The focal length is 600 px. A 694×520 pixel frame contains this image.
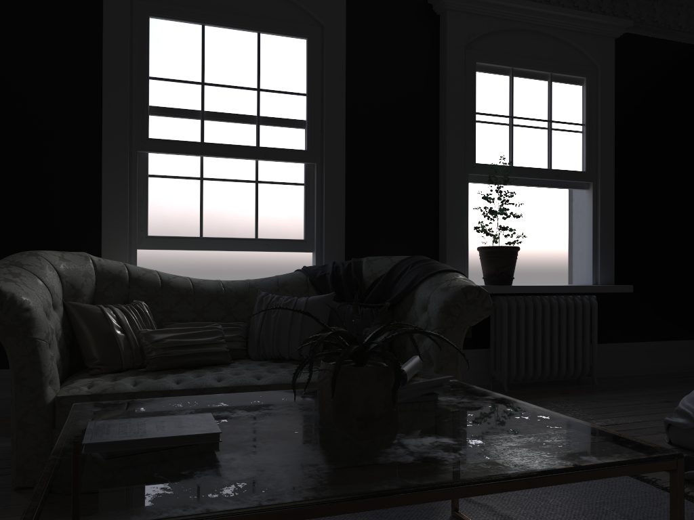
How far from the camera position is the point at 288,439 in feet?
5.15

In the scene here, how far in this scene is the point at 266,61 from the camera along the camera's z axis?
475 cm

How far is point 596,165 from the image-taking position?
19.1 feet

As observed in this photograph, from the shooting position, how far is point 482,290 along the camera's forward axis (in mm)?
3531

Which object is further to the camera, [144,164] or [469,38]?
[469,38]

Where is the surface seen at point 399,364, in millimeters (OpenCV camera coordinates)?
(134, 237, 1534)

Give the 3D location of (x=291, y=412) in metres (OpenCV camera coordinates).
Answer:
(-0.17, 0.44, 1.88)

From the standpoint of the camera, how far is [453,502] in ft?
8.07

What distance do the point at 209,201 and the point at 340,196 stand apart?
1.05m

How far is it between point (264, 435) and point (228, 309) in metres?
2.50

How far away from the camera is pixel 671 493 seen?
4.80 feet

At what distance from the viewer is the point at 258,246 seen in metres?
4.75

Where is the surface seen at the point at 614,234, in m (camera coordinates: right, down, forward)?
(2.60, -0.36, 5.83)

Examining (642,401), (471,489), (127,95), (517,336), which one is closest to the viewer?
(471,489)

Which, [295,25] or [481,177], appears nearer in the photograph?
[295,25]

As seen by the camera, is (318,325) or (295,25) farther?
(295,25)

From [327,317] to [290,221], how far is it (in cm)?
124

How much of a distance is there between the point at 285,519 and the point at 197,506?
16cm

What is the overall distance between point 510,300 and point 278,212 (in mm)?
2128

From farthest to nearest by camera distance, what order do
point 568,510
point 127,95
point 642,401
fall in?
1. point 642,401
2. point 127,95
3. point 568,510

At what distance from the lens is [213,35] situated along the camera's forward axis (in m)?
4.61

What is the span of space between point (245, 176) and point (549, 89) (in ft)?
9.89

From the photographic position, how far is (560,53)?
5.68 m
